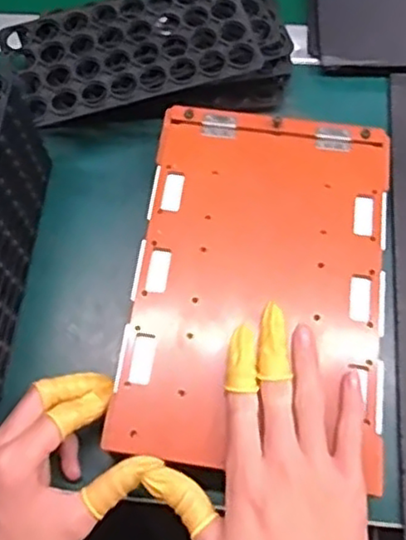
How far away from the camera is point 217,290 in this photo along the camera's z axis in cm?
44.8

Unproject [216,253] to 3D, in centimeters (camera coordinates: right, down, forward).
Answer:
(0.9, -1.3, 45.5)

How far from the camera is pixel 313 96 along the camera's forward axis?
1.783 feet

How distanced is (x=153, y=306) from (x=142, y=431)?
7.8cm

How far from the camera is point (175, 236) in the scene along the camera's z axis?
462 mm

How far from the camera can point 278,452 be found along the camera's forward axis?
1.297 feet

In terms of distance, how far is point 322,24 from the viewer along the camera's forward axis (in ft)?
1.837

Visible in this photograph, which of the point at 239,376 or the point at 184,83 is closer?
the point at 239,376

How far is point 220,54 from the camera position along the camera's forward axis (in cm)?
50.0

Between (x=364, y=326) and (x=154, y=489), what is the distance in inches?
6.49

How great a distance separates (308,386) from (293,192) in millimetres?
136

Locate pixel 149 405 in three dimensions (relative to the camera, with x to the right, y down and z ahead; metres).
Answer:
(-0.034, 0.083, 0.428)

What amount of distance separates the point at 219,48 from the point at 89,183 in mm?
149

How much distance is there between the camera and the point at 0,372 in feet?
1.518

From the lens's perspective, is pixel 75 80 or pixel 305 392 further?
pixel 75 80

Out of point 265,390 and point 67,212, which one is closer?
point 265,390

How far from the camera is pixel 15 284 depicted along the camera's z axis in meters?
0.477

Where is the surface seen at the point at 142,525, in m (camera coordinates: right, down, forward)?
(-0.054, 0.219, 0.612)

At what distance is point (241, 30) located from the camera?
50.5 centimetres

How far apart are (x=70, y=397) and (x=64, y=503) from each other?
0.061 m

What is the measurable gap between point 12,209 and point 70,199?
2.70 inches
